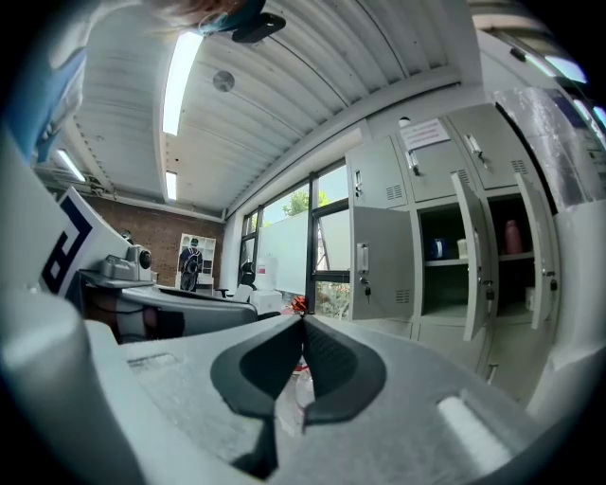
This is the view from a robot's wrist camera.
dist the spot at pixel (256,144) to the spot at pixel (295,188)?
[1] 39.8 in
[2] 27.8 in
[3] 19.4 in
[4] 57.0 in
1
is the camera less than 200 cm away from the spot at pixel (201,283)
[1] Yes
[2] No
2
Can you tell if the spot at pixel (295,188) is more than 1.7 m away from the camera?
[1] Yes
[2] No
1
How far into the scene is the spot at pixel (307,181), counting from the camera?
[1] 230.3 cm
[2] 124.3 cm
1
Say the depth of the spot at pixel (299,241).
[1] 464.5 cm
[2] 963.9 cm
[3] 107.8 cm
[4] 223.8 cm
4
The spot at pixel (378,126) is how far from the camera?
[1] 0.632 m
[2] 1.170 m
2
